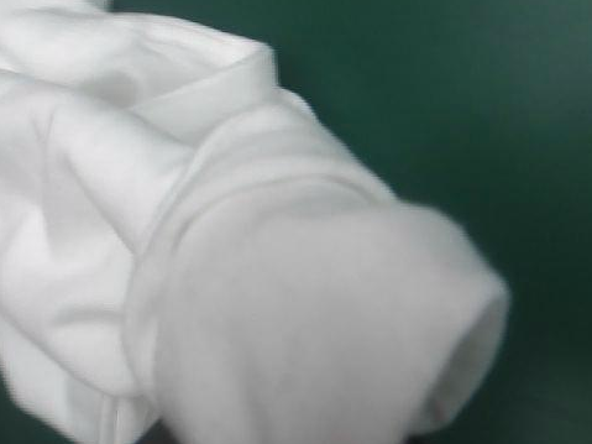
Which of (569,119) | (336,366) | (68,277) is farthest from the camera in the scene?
(68,277)

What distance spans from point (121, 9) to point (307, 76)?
71 millimetres

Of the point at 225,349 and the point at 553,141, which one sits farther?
the point at 553,141

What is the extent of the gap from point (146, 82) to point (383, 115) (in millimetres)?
68

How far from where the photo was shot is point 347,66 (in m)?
0.157

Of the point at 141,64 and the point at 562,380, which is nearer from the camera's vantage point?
the point at 562,380

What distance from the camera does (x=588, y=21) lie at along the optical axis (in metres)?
0.130

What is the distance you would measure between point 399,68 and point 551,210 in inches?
1.89

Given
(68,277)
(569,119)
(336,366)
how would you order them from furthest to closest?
(68,277), (569,119), (336,366)

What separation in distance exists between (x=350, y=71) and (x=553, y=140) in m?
0.051

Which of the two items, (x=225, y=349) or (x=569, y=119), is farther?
(x=569, y=119)

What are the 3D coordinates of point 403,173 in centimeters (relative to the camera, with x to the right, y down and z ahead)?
(2.7, -1.2, 15.3)

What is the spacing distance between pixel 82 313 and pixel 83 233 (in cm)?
2.1

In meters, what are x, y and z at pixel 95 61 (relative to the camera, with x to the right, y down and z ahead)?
(-0.058, -0.047, 0.176)

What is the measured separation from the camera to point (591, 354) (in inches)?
5.50

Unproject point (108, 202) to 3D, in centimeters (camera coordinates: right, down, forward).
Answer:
(-4.5, -0.5, 14.5)

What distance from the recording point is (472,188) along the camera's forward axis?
14.5cm

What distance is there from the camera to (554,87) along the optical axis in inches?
5.26

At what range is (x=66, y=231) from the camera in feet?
0.534

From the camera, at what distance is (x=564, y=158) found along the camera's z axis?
0.442ft

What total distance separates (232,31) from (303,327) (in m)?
0.106

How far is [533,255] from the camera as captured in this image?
142 millimetres

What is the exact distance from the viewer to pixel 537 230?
0.461 ft
